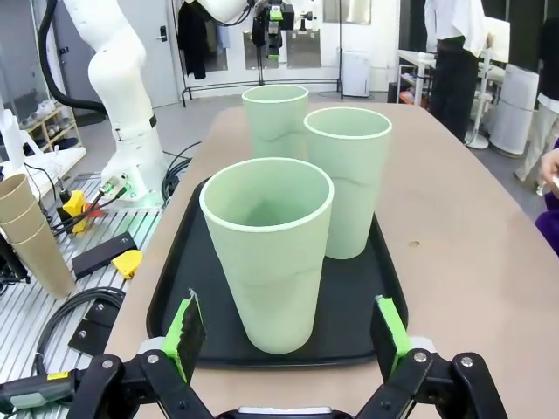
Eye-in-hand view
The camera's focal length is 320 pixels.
The segment joining the cups @ (x=269, y=253) and the tray @ (x=175, y=289) has a length of 20.0 cm.
The breadth of the cups @ (x=269, y=253) is about 7.5 cm.
